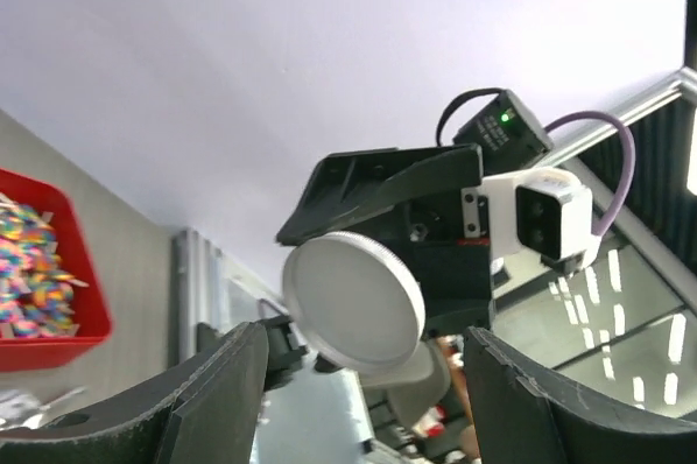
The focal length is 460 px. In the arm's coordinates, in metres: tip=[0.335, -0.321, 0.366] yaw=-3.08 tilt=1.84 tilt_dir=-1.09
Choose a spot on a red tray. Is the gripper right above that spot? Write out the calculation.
Red tray: at (19, 353)
Spot straight below the gripper: below the picture
Offset right in the picture ≈ -0.050 m
Offset up in the picture ≈ 0.195 m
Picture right, in the arm's axes = (cos(yaw), sin(yaw)) = (cos(-3.08), sin(-3.08)) = (-0.998, -0.062)
Picture up, in the arm's axes = (-sin(yaw), cos(yaw)) = (0.062, -0.998)
Move = offset right · picture right + offset up · picture up = -0.050 · (-0.998, -0.062) + 0.195 · (0.062, -0.998) = (0.062, -0.192) m
Target = tip + move = (0.335, -0.321) + (0.062, -0.192) = (0.397, -0.513) m
Length of the move = √(0.062² + (-0.192)²) = 0.202 m
Lined up (within 0.02 m)? 0.202 ≥ 0.02, so no
